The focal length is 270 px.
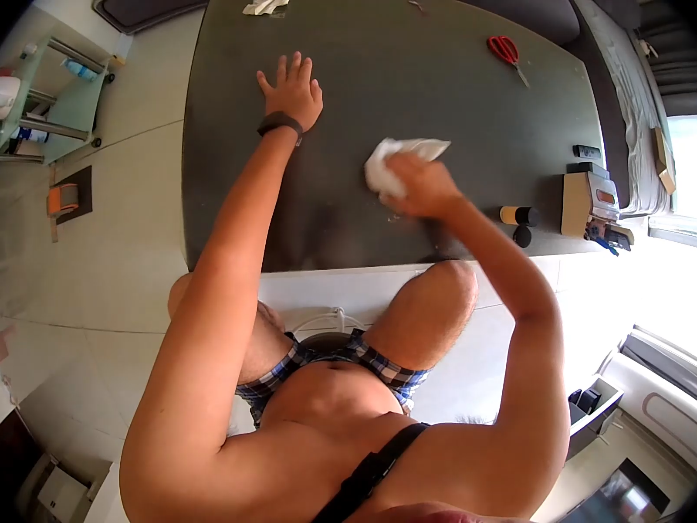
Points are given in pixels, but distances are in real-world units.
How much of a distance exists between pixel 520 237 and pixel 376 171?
36.8cm

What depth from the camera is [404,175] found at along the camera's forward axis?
418 mm

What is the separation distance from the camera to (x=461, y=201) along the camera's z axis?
0.403 m

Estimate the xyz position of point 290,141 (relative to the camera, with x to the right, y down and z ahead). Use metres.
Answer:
(-0.090, -0.185, 0.380)

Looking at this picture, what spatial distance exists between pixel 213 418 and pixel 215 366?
0.050m

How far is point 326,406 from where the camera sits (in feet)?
1.338

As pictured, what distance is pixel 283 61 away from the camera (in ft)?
1.285

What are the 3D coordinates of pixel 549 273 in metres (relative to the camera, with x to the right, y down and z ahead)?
(0.971, 0.055, 1.027)

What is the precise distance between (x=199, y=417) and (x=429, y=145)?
535 mm

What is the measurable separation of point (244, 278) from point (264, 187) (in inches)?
4.76

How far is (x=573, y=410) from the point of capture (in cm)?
96.7

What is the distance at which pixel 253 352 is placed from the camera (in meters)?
0.459

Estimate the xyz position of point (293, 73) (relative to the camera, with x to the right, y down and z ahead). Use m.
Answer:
(-0.100, -0.339, 0.390)

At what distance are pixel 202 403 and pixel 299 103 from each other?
446 millimetres

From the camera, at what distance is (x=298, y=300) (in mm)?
924

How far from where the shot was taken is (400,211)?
1.503 ft

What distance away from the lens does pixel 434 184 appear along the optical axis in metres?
0.407

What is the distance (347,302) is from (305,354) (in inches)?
11.88
